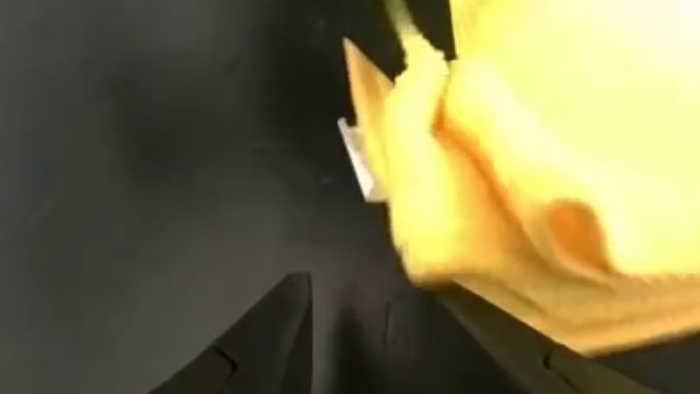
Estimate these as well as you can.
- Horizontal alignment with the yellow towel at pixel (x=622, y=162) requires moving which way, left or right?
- right
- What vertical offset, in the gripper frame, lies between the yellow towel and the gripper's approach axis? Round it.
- up 3 centimeters
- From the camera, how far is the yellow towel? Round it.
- 10 centimeters
